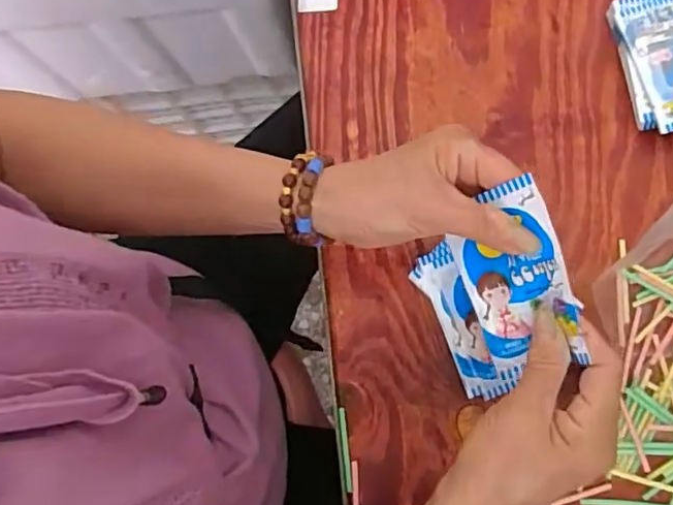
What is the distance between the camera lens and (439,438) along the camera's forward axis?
1.358ft

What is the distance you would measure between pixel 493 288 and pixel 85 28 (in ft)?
1.59

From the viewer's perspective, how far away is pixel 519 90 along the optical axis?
45.1 cm

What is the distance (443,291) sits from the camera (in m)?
0.41

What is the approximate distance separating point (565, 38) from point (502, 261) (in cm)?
24.1

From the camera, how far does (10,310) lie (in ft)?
0.81

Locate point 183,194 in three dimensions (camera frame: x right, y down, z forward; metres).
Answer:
(-0.083, -0.032, 0.351)

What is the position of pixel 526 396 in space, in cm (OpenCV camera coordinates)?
(9.7, 7.4, 29.2)

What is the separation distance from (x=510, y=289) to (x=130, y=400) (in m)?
0.20

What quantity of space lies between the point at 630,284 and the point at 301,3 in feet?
1.13

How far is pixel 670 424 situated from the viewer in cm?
38.1

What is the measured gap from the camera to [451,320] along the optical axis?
410 millimetres

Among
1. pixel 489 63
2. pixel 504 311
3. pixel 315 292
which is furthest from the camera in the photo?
pixel 315 292

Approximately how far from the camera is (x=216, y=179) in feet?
1.12

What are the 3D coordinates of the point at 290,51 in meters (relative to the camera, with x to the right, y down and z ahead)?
(-0.046, -0.216, 0.651)

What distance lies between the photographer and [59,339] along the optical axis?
262 millimetres

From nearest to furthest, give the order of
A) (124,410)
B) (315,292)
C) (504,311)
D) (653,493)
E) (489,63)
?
1. (124,410)
2. (504,311)
3. (653,493)
4. (489,63)
5. (315,292)

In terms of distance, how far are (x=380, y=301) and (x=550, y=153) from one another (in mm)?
174

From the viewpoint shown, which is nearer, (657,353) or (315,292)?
(657,353)

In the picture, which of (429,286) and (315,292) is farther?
(315,292)

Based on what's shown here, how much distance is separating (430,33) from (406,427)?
0.31 meters

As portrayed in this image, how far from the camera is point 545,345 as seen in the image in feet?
0.98

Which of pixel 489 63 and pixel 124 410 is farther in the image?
pixel 489 63
